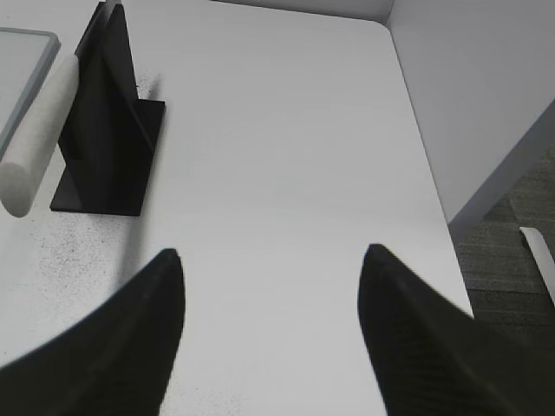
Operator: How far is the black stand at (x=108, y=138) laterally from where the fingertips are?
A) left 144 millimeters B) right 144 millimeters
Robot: A)
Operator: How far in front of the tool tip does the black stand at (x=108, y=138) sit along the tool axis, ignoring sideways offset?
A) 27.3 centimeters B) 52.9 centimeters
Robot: A)
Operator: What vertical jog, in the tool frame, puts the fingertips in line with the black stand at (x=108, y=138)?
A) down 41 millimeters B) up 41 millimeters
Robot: A)
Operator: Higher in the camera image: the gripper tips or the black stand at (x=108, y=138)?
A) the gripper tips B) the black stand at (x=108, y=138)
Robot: B)
